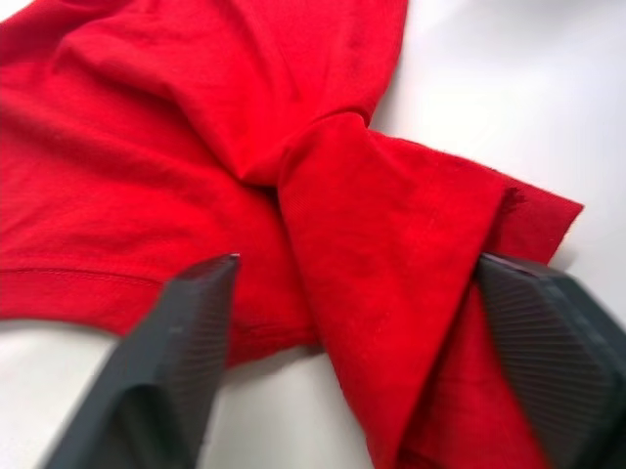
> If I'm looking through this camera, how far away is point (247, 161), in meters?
0.128 meters.
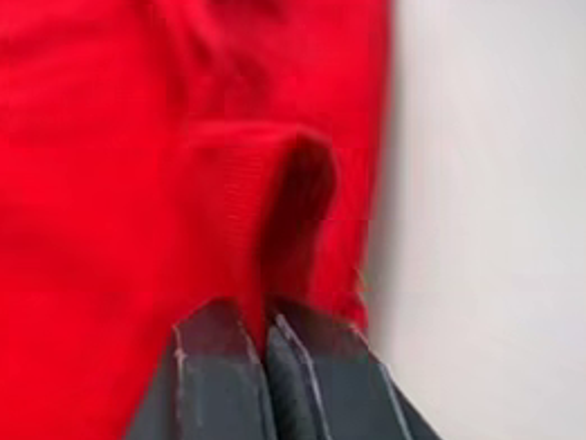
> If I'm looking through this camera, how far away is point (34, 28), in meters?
0.235 meters.
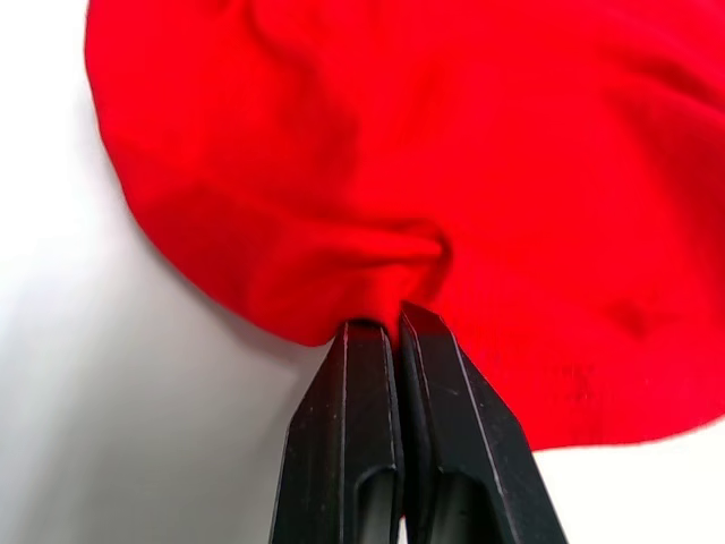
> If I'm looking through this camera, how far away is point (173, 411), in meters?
0.098 meters.
